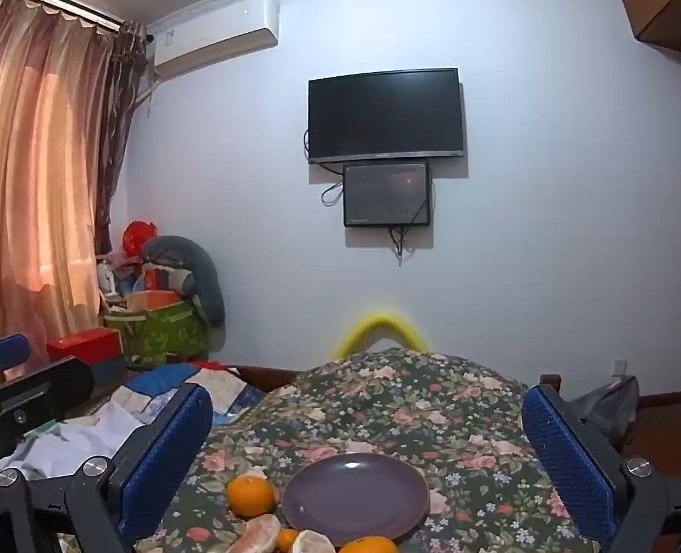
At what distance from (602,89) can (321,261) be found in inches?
66.90

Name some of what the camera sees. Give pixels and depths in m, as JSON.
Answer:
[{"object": "empty purple plate", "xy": [356, 497], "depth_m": 0.437}]

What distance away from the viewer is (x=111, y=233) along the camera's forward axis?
204.9 centimetres

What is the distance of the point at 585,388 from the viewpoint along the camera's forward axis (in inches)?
59.89

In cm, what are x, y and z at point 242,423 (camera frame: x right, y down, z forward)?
(-22.9, 33.4, 77.8)

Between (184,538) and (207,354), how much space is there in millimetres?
1834

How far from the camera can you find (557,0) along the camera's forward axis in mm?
1286

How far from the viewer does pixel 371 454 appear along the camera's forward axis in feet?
1.70

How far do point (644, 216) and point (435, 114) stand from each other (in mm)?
1149

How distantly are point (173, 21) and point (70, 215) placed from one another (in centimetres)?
145.1

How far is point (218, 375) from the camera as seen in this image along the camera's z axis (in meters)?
1.25

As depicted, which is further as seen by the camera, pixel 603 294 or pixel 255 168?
pixel 255 168

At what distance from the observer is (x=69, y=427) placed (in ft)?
2.38

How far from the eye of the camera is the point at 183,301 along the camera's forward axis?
1.83 m

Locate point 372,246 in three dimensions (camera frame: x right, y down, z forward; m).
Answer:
(0.148, -0.142, 1.734)

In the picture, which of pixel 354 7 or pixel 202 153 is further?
pixel 202 153

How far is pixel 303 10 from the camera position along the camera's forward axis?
5.499ft
